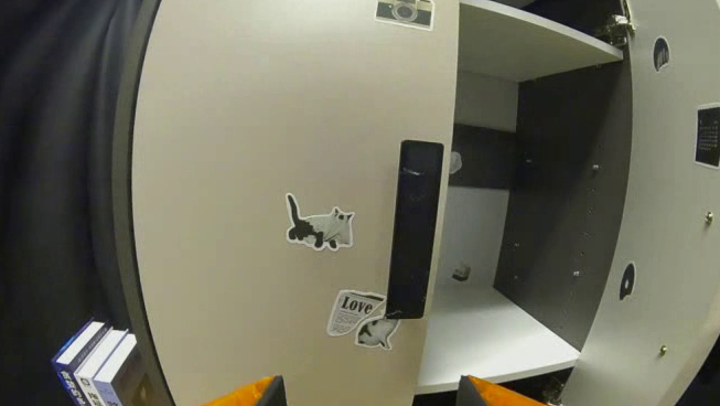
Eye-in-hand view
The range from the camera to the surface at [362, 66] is 0.242 meters.
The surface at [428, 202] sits 0.228 meters from the camera.
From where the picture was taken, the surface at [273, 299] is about 0.262 meters away.
